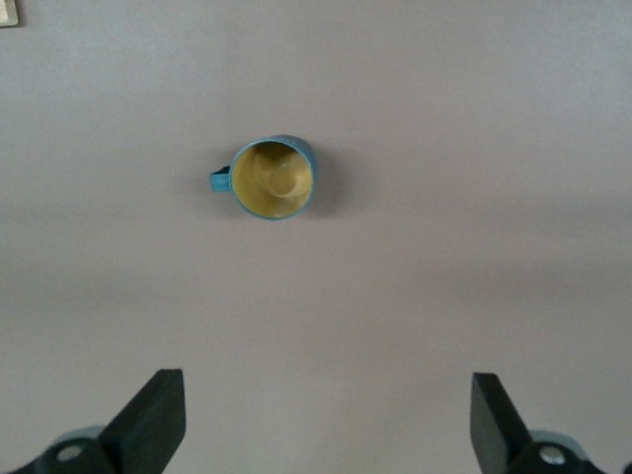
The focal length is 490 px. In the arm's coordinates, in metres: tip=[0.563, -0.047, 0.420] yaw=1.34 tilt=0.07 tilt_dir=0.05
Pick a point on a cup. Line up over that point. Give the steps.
Cup: at (269, 177)
Spot straight below the gripper: (344, 190)
Error right in the image ≈ -0.087 m
Error up in the image ≈ 0.017 m
Image right, in the arm's axes = (cos(yaw), sin(yaw)) = (cos(1.34), sin(1.34)) = (0.229, 0.973)
Image up, in the arm's axes = (-sin(yaw), cos(yaw)) = (-0.973, 0.229)
Move = error right × image right + error up × image up = -0.087 × (0.229, 0.973) + 0.017 × (-0.973, 0.229) = (-0.036, -0.081) m
Goal = tip + move = (0.563, -0.047) + (-0.036, -0.081) = (0.527, -0.128) m
Length of the move = √((-0.036)² + (-0.081)²) = 0.089 m
Already lined up (within 0.02 m)? 0.089 ≥ 0.02, so no
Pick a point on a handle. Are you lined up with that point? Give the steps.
Handle: at (219, 178)
Spot straight below the gripper: (344, 190)
Error right in the image ≈ -0.124 m
Error up in the image ≈ 0.026 m
Image right, in the arm's axes = (cos(yaw), sin(yaw)) = (cos(1.34), sin(1.34)) = (0.229, 0.973)
Image up, in the arm's axes = (-sin(yaw), cos(yaw)) = (-0.973, 0.229)
Move = error right × image right + error up × image up = -0.124 × (0.229, 0.973) + 0.026 × (-0.973, 0.229) = (-0.054, -0.115) m
Goal = tip + move = (0.563, -0.047) + (-0.054, -0.115) = (0.509, -0.162) m
Length of the move = √((-0.054)² + (-0.115)²) = 0.127 m
Lined up (within 0.02 m)? 0.127 ≥ 0.02, so no
